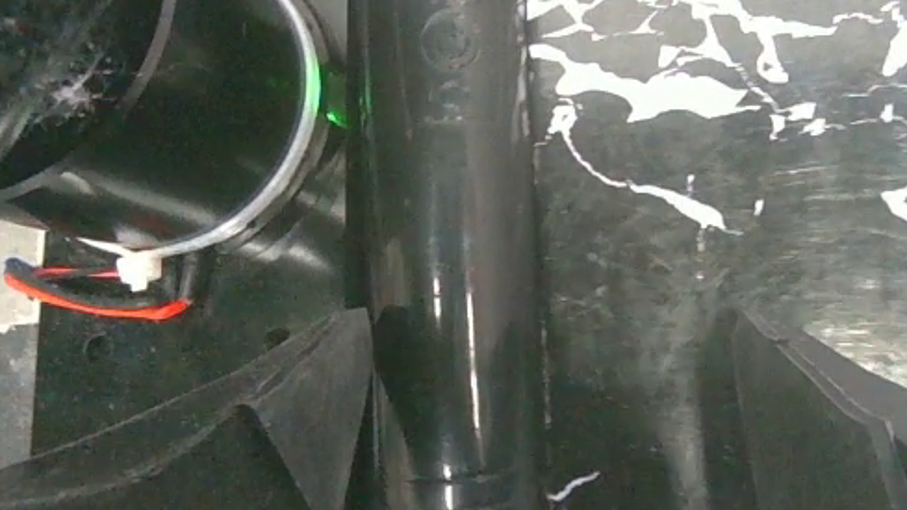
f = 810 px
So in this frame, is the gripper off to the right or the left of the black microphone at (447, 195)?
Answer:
right
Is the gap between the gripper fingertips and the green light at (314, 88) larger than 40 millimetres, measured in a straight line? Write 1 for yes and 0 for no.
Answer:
1
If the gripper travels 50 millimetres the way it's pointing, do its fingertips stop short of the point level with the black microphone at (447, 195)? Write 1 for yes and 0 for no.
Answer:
0
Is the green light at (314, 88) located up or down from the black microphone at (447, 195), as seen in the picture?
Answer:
up
